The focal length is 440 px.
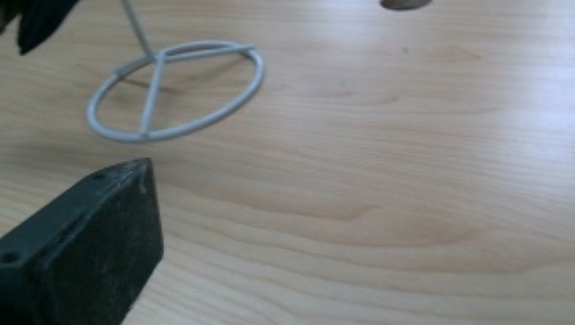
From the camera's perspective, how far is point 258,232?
0.221 m

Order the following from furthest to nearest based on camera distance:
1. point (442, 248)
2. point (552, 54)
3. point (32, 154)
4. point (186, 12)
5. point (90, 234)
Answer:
point (186, 12), point (32, 154), point (552, 54), point (442, 248), point (90, 234)

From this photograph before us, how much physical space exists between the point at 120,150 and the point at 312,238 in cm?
15.9

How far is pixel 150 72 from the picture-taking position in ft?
1.240

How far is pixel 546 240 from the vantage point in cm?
17.9

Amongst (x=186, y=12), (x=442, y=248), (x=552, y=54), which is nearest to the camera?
(x=442, y=248)

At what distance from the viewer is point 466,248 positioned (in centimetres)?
18.6

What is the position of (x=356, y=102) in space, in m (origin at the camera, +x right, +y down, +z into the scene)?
(0.047, -0.040, 0.286)

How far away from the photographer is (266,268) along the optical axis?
0.203 m

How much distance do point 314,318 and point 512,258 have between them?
8.8 cm

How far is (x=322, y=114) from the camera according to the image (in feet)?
0.931

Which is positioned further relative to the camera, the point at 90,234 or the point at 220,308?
the point at 220,308

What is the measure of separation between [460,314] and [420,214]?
0.053 m

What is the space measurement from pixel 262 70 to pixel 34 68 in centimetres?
24.0

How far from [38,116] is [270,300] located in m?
0.268

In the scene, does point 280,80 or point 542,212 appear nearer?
point 542,212

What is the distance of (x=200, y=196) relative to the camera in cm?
25.1

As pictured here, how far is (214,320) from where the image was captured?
19.0cm

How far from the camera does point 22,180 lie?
0.977 ft

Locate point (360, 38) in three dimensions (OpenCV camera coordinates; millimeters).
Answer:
(61, -103, 353)

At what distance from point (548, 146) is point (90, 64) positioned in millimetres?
385

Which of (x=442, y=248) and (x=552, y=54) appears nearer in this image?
(x=442, y=248)

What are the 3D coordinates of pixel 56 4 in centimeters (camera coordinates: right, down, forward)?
(-12.6, -8.7, 25.0)
